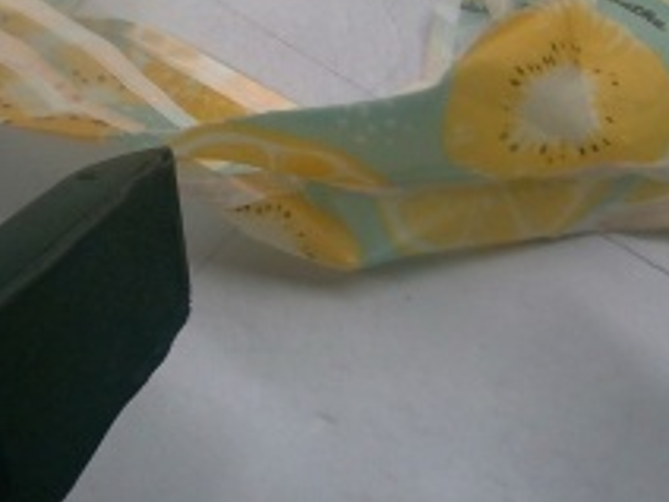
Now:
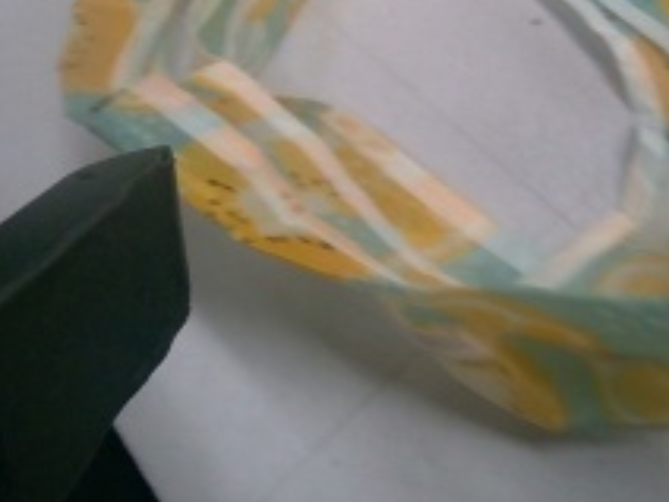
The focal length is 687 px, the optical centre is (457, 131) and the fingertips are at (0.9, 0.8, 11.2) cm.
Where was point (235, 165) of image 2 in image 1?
[2, 62]
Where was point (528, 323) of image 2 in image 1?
[287, 153]
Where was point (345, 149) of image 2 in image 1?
[156, 64]
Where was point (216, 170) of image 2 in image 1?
out of view
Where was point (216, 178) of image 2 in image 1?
out of view
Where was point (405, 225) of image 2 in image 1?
[203, 114]
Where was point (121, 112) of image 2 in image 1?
out of view
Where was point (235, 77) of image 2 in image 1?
out of view
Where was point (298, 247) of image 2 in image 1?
[65, 123]
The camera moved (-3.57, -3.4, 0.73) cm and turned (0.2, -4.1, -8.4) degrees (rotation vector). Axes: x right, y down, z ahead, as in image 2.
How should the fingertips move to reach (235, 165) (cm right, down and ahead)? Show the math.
In image 1: (2, 62)
Lens distortion: small
With the camera's turn undone = (2, 62) rotated by (-0.2, 4.1, 8.4) degrees = (84, 8)
Shift in y = 8 − 165 = -157 px
Pixels from centre = 8 − 131 = -123 px
Depth = (focal length × move down − pixels from centre × move ahead) / shift = (687 × (-3.4) − (-123) × 0.73) / (-157) = (-2335.8 − (-89.79)) / (-157) = -2246.01 / (-157) = 14.3 cm
Right of the camera = (x − centre x) × depth / focal length = (235 − 457) × 14.3 / 687 = -4.6 cm
Down from the camera = (y − centre y) × depth / focal length = (165 − 131) × 14.3 / 687 = 0.7 cm
Offset = (right, down, depth) − fingertips = (-4.6, 0.7, 14.3) − (0.9, 0.8, 11.2) = (-5.5, -0.1, 3.1) cm
Between the fingers? no
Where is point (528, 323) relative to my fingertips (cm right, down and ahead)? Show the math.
In image 1: (287, 153)
Lens distortion: small
With the camera's turn undone = (287, 153) rotated by (-0.2, 4.1, 8.4) degrees = (337, 134)
Shift in x = 337 − 528 = -191 px
Pixels from centre = 337 − 457 = -120 px
Depth = (focal length × move right − pixels from centre × move ahead) / shift = (687 × (-3.57) − (-120) × 0.73) / (-191) = (-2452.59 − (-87.6)) / (-191) = -2364.99 / (-191) = 12.4 cm
Right of the camera = (x − centre x) × depth / focal length = (528 − 457) × 12.4 / 687 = 1.3 cm
Down from the camera = (y − centre y) × depth / focal length = (323 − 131) × 12.4 / 687 = 3.5 cm
Offset = (right, down, depth) − fingertips = (1.3, 3.5, 12.4) − (0.9, 0.8, 11.2) = (0.4, 2.7, 1.2) cm
Between the fingers? no
